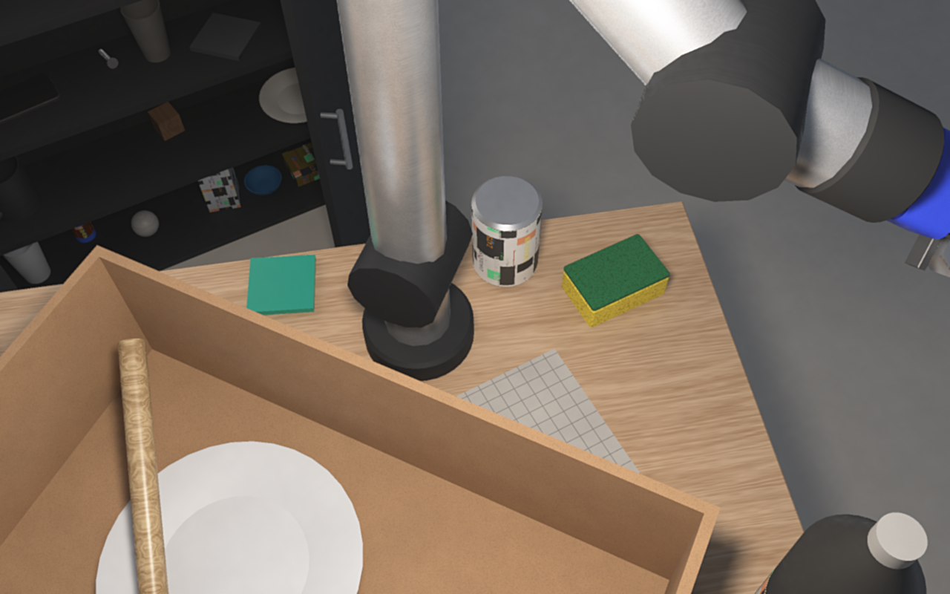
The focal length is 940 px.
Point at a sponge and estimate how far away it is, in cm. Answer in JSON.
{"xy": [614, 280], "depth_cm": 100.9}
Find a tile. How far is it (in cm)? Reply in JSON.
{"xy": [282, 284], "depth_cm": 104.8}
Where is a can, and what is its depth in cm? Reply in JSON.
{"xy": [506, 230], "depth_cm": 96.3}
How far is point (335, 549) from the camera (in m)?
0.872
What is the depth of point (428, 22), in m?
0.643
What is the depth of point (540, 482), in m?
0.821
